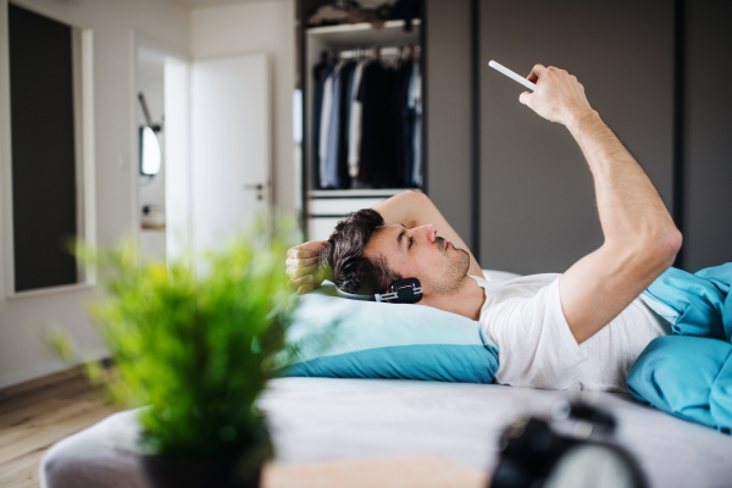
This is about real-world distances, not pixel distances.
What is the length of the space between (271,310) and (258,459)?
0.11 metres

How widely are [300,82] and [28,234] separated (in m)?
1.94

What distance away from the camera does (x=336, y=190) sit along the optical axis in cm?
337

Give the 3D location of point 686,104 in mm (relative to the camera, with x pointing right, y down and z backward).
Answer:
(1717, -749, -2504)

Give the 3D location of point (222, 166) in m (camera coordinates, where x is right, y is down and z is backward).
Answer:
(-1.22, -0.66, -3.98)

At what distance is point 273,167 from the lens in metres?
4.02

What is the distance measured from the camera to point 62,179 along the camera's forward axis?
2.85 m

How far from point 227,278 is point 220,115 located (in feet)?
12.9

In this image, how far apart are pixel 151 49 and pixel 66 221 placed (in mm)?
1555

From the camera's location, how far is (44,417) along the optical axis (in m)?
2.02

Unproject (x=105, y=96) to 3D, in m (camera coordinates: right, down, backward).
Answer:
(-1.74, -0.98, -3.12)

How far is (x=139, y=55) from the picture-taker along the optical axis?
3734 millimetres

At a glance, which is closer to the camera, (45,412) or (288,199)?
(45,412)

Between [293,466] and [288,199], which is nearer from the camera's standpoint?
[293,466]

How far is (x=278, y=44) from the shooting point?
3.96 meters

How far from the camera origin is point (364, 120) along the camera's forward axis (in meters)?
3.33

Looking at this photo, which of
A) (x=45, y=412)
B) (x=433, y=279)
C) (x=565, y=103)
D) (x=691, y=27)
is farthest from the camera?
(x=691, y=27)

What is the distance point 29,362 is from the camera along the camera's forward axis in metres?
2.62

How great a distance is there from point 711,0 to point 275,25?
9.98 ft

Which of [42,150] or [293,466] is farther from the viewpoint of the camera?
[42,150]

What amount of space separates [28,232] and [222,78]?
1986 millimetres

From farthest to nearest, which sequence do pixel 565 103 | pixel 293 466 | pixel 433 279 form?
1. pixel 433 279
2. pixel 565 103
3. pixel 293 466

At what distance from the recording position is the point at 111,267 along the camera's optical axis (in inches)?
14.6
